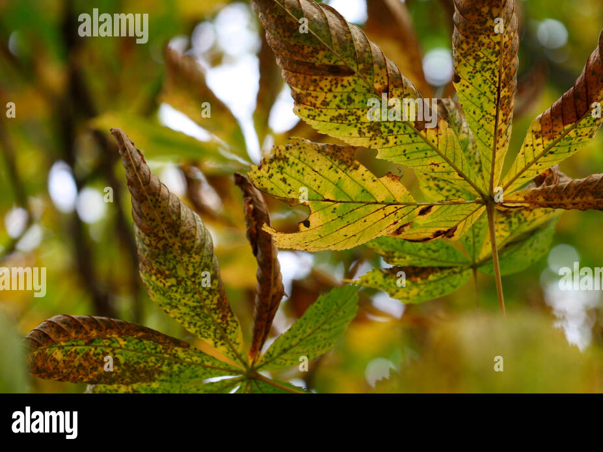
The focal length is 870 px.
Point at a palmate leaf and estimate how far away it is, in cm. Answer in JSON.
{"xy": [458, 119], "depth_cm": 38.7}
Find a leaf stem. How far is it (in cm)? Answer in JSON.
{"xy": [495, 255], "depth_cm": 38.4}
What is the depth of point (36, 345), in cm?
37.7
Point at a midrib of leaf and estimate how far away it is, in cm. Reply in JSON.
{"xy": [370, 84], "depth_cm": 36.7}
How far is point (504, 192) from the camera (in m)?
0.41
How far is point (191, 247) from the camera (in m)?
0.38
